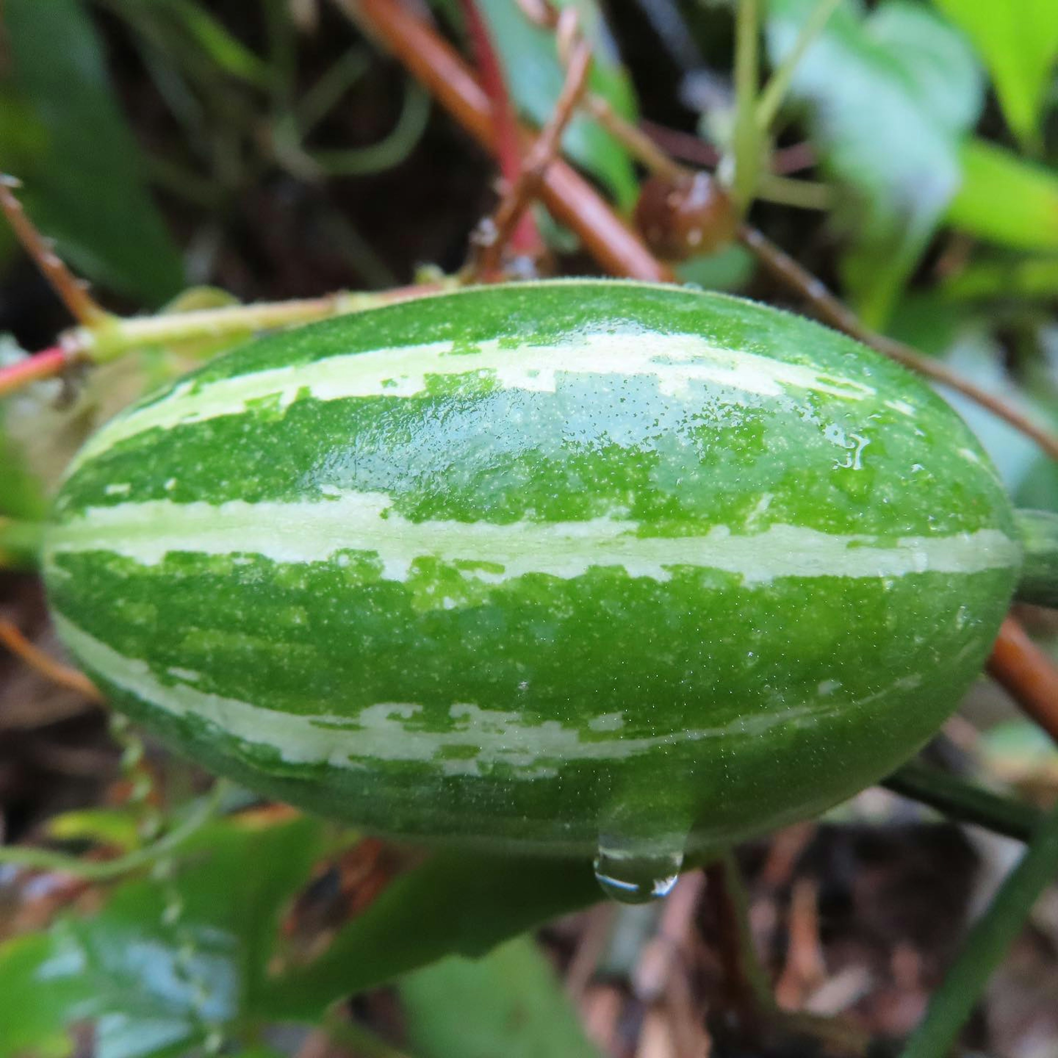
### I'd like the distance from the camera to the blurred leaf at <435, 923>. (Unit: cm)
Roughly 9.8cm.

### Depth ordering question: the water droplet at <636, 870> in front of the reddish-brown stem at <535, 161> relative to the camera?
Yes.

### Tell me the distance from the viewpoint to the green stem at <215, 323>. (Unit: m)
Roughly 0.110m.

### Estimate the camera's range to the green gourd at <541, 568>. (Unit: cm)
Roughly 7.7cm.

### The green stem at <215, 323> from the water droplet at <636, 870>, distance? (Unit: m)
Roughly 0.054m.

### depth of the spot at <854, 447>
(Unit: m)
Roughly 0.080m.

